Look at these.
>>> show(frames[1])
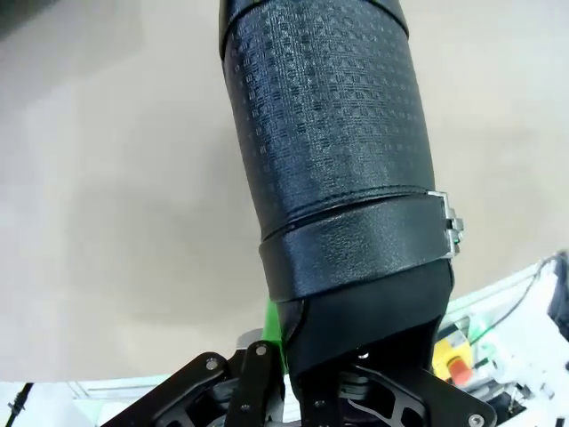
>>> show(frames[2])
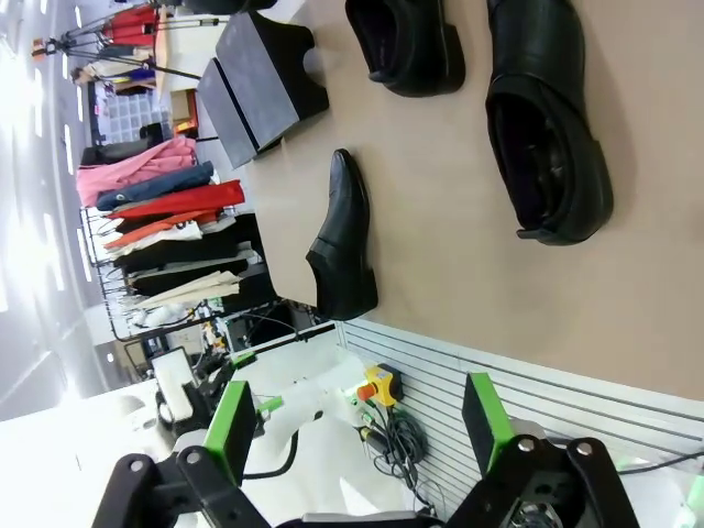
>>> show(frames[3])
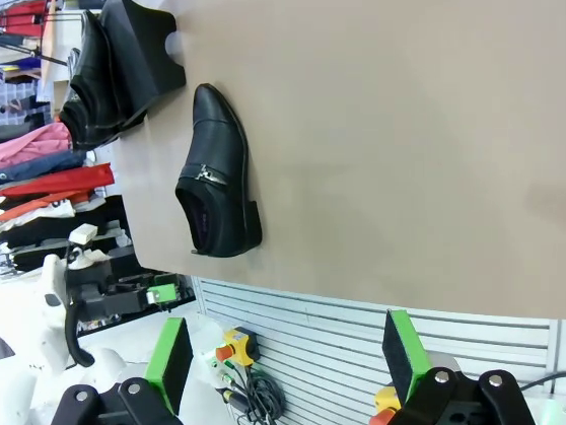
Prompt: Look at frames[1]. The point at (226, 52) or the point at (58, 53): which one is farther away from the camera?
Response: The point at (58, 53) lies farther out.

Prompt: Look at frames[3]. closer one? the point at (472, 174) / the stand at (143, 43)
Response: That's the point at (472, 174).

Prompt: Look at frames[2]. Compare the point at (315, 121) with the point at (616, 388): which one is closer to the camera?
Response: The point at (616, 388), it seems.

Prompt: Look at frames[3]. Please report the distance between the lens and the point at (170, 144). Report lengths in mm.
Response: It's roughly 741 mm from the lens.

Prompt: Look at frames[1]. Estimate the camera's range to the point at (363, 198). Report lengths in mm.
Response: Looks like 86 mm.

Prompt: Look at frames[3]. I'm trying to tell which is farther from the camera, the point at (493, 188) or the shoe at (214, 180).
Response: The shoe at (214, 180) is more distant.

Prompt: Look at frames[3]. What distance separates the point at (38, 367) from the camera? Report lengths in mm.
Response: 470 mm or so.

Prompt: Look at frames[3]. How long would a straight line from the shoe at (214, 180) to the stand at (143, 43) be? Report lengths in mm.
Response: It's about 313 mm.

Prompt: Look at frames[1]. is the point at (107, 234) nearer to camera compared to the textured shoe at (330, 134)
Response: no

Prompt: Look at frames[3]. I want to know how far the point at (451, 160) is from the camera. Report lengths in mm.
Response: Approximately 317 mm.

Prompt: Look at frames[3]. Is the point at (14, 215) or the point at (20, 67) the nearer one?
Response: Should be the point at (14, 215).

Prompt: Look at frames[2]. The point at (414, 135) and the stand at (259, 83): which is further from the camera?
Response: The stand at (259, 83) is further.

